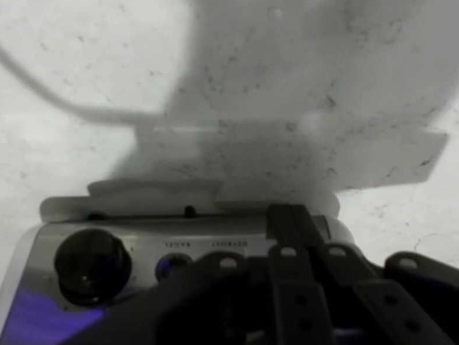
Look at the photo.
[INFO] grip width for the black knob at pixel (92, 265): 2.8 centimeters.
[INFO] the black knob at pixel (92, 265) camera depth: 16.2 centimeters.
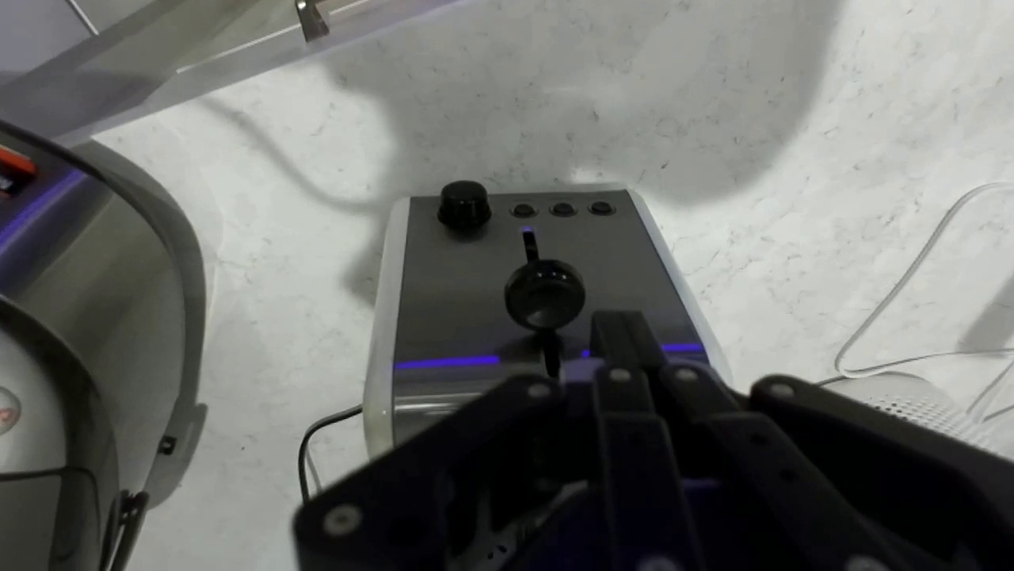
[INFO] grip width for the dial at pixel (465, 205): 2.7 centimeters.
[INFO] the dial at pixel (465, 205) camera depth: 30.3 centimeters.
